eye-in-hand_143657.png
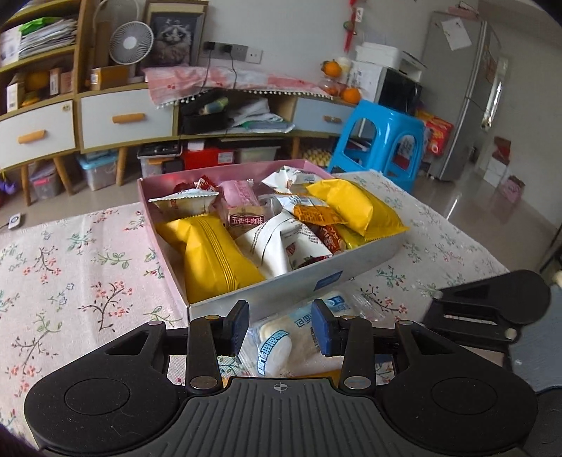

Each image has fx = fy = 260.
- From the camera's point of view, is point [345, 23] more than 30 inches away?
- Yes
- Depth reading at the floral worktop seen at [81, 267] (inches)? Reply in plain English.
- The floral worktop seen at [81, 267] is at a depth of 8.0 inches.
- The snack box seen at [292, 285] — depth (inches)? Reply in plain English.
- From where the picture was taken, the snack box seen at [292, 285] is about 7.8 inches away.
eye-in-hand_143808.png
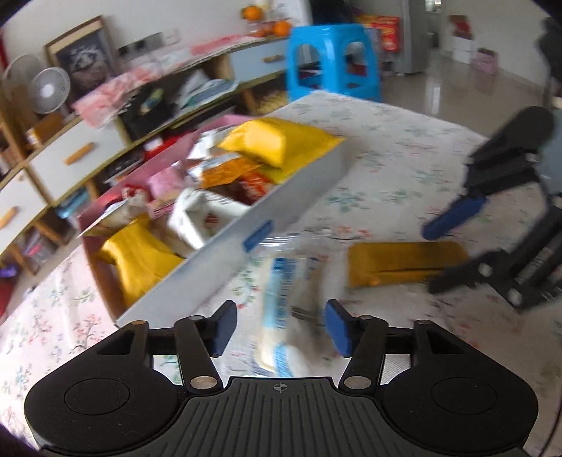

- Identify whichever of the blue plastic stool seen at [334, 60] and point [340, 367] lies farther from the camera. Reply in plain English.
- Of the blue plastic stool seen at [334, 60] and point [340, 367], the more distant from the viewpoint is the blue plastic stool seen at [334, 60].
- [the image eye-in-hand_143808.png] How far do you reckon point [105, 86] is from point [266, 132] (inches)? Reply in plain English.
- The real-world distance between point [105, 86] and point [266, 132] is approximately 37.7 inches.
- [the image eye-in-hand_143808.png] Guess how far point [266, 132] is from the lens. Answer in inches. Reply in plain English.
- In camera coordinates, point [266, 132] has a depth of 8.8 inches.
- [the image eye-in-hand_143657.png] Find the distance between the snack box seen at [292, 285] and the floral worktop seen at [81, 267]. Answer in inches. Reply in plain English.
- Between the snack box seen at [292, 285] and the floral worktop seen at [81, 267], the distance is 8.2 inches.
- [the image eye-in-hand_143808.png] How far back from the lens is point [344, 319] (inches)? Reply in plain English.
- The distance from the camera to point [344, 319] is 4.2 inches.
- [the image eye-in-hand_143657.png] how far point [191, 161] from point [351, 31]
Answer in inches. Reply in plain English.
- Measured point to point, point [191, 161] and point [351, 31] are 48.9 inches apart.
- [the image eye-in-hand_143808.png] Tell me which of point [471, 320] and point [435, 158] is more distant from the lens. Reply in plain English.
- Between point [471, 320] and point [435, 158], the one lying at greater depth is point [435, 158].
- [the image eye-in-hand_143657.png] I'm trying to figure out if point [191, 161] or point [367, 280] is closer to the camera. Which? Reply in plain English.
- In the comparison between point [191, 161] and point [367, 280], the closer to the camera is point [367, 280].
